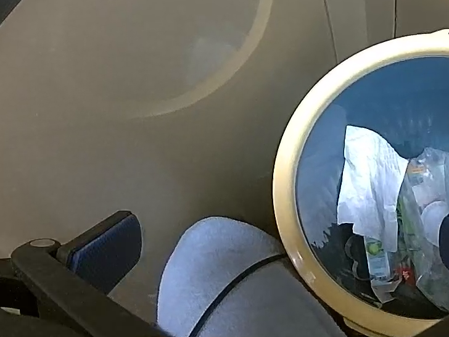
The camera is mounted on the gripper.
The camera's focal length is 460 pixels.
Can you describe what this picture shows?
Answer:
Looking down at a brownish floor, a waste bin holding paper and plastic rubbish stands on the right, next to a rounded grey object, with a black and blue part at the lower left.
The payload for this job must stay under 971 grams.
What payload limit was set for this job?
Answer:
The payload limit is 971 grams.
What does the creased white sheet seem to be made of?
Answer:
Thin paper
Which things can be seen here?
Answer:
There is a round bin with a cream rim, a white sheet of paper, some clear plastic rubbish, a rounded grey object with a dark band, and a black part with a blue pad.
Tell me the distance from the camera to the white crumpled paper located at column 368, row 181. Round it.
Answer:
53 centimetres
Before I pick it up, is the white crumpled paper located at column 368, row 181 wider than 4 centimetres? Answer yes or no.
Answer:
yes
